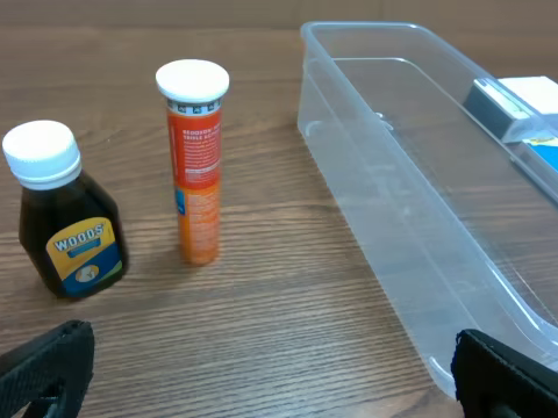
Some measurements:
### If this photo were flipped left to right, which half would the part of the container at (406, 186) appear in, right or left?
Left.

### To slide the bottle at (73, 243) toward the centre of the photo, which side of it should you push on, right or left?
Left.

